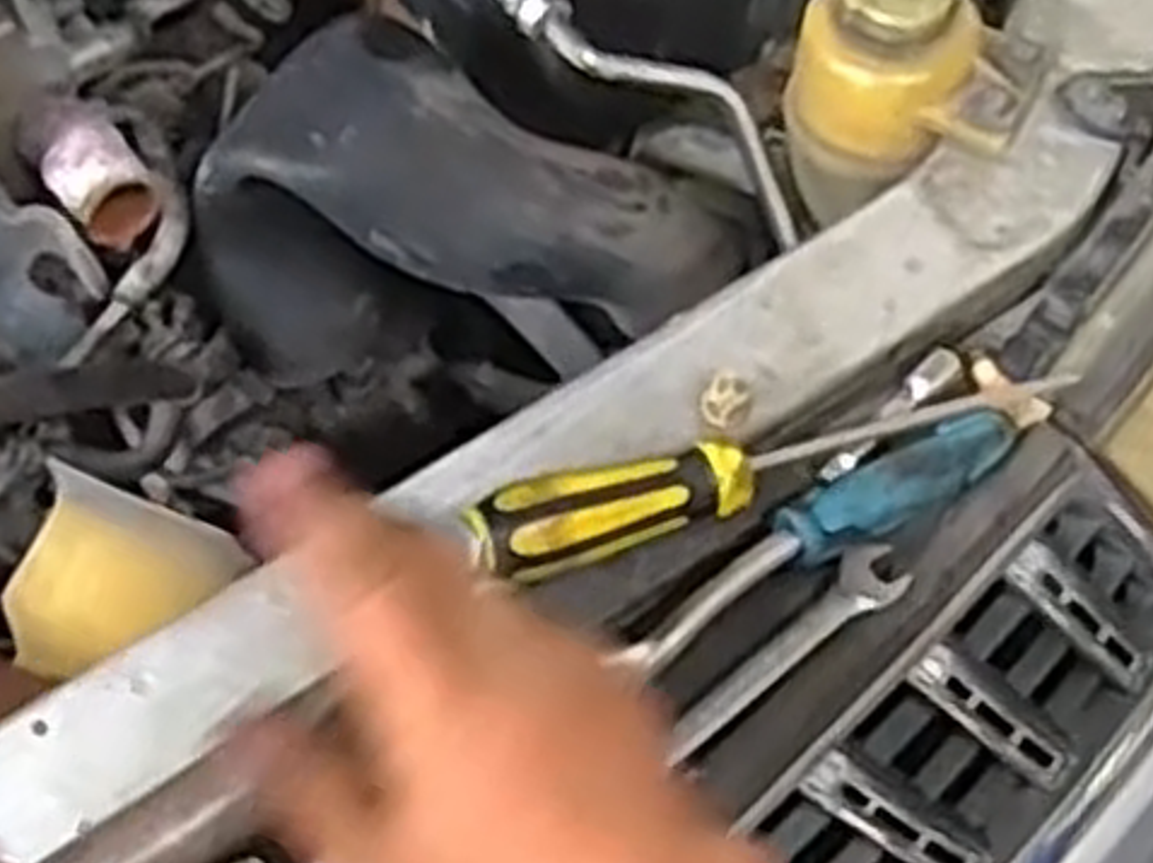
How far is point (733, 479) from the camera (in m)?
0.610
